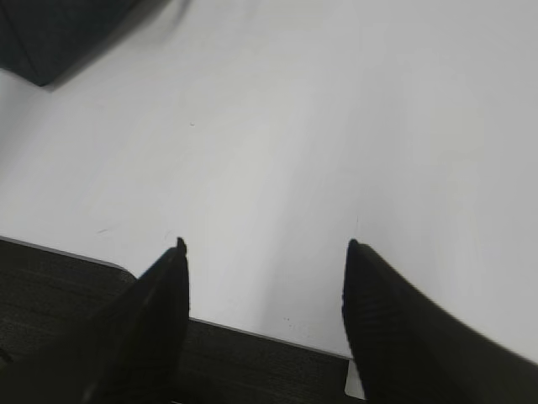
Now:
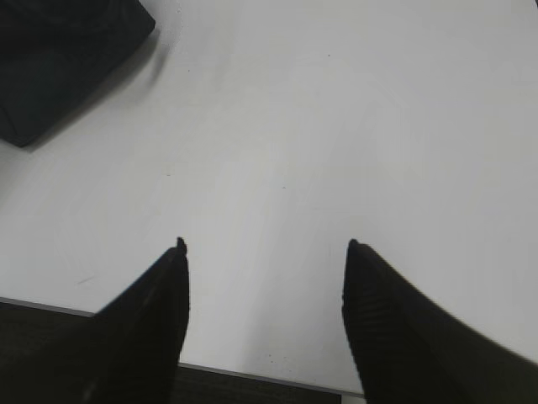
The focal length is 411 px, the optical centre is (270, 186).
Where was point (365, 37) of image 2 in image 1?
out of view
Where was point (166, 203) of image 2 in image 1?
[187, 154]
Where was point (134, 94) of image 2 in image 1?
[158, 33]
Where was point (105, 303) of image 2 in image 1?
[123, 254]
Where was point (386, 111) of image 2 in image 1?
[430, 65]
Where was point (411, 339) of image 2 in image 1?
on the gripper
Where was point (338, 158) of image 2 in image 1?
[372, 116]
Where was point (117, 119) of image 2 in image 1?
[139, 59]
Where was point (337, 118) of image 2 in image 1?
[375, 70]
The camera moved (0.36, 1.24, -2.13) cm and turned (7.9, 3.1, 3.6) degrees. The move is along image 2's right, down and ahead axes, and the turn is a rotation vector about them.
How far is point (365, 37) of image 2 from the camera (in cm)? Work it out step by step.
Same point in image 1: out of view, so can't triangulate
Depth by eye ≈ 53.6 cm
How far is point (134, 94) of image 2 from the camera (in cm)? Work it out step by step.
Same point in image 1: (158, 33)
Lens distortion: small
Corrected for the turn = (158, 33) rotated by (-7.9, -3.1, -3.6) degrees = (131, 100)
Shift in y = 100 − 94 = 6 px, too small to triangulate
Depth by eye ≈ 47.0 cm
